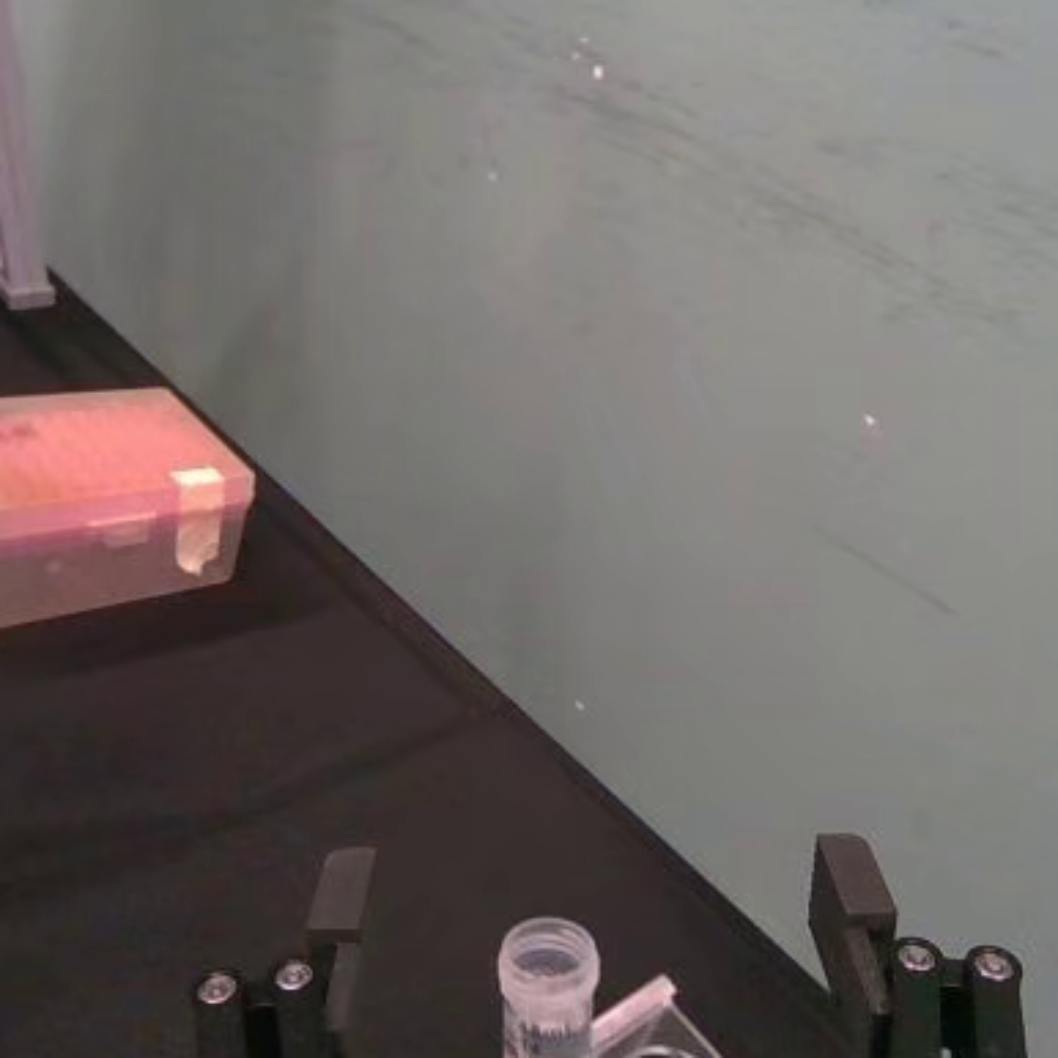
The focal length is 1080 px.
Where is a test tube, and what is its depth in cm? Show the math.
Pixel: (549, 966)
Edges: (505, 1011), (590, 1011)
Apparent span = 590 − 505 = 85 px
True span ≈ 1.5 cm
Depth = focal length × true span ÷ apparent span = 1080 × 1.5 ÷ 85 = 19.1 cm
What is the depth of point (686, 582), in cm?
83.1
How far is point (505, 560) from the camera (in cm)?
96.2
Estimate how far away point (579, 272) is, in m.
0.85
